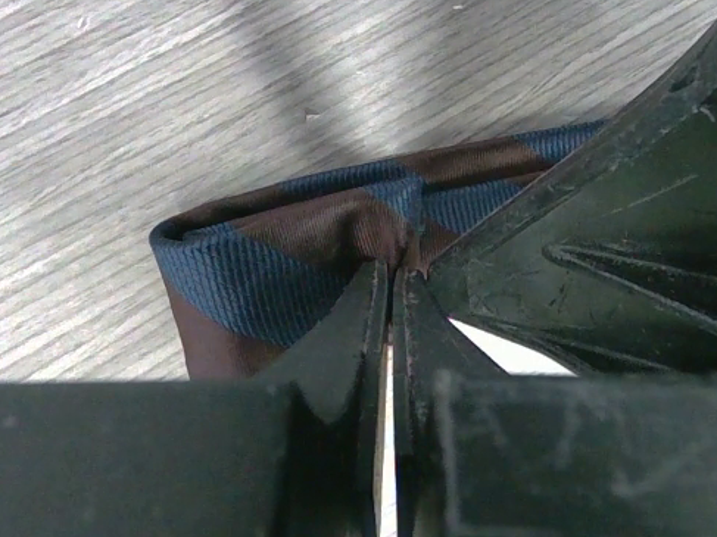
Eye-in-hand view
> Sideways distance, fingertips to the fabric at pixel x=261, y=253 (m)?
0.025 metres left.
